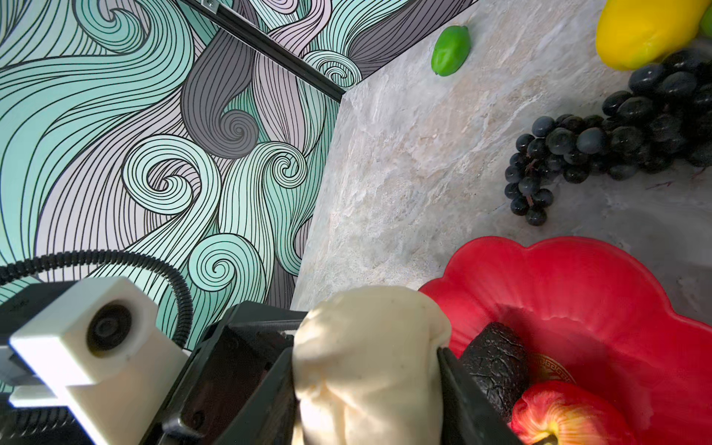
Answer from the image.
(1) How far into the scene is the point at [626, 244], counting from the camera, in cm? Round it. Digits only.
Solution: 21
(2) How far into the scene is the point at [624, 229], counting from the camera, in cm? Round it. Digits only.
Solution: 21
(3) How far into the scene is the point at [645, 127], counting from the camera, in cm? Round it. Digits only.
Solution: 18
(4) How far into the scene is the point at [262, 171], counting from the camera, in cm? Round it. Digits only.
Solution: 67
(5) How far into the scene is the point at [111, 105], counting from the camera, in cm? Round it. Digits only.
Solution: 50
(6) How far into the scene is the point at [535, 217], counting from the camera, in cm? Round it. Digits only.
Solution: 25
